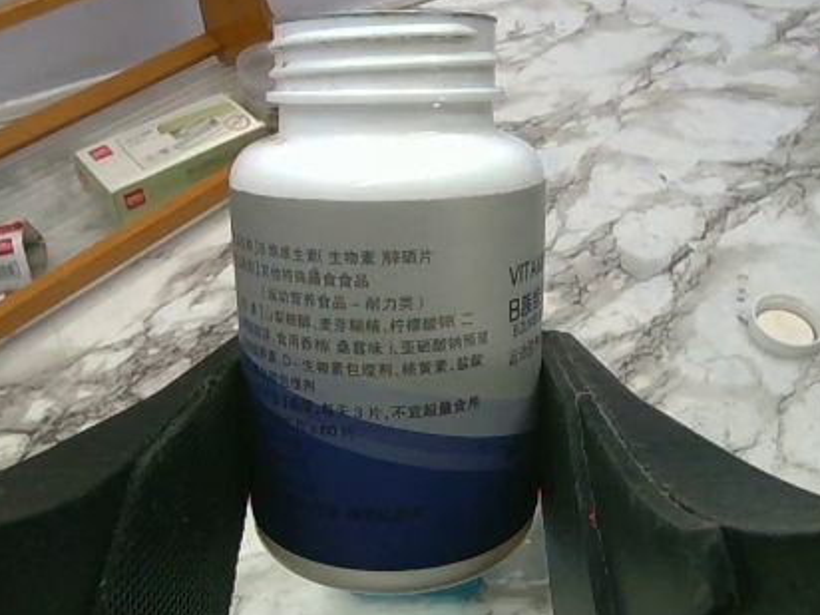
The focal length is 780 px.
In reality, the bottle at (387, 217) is 46 mm wide.
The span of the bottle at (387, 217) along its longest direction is 84 mm.
